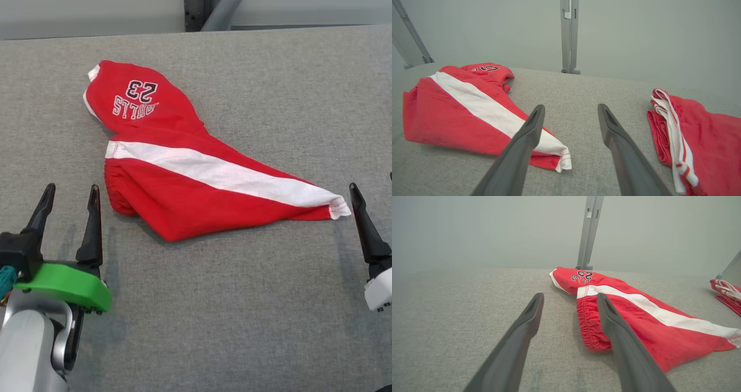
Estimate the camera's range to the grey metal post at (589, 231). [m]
0.578

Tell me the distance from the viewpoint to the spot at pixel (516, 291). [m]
0.259

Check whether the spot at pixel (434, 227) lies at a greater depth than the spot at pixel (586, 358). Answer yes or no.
Yes

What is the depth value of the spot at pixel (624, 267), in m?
0.707

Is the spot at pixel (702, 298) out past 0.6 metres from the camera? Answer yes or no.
No

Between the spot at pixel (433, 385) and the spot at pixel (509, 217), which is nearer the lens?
spot at pixel (433, 385)

